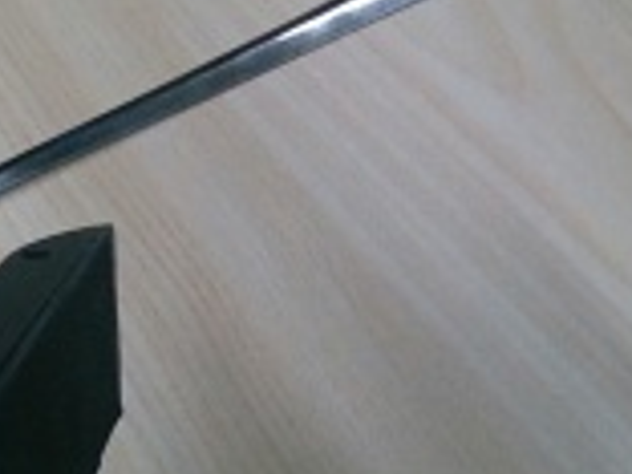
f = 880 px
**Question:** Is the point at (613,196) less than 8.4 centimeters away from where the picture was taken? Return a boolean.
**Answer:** False

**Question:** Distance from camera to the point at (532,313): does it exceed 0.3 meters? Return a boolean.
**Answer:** False

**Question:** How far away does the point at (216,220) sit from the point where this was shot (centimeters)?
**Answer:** Somewhere near 16.6 centimeters.

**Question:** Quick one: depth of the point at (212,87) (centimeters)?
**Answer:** Around 17.8 centimeters.

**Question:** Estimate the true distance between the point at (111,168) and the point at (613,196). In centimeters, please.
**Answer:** About 9.8 centimeters apart.

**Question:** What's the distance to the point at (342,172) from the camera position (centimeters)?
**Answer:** Roughly 17.2 centimeters from the viewpoint.

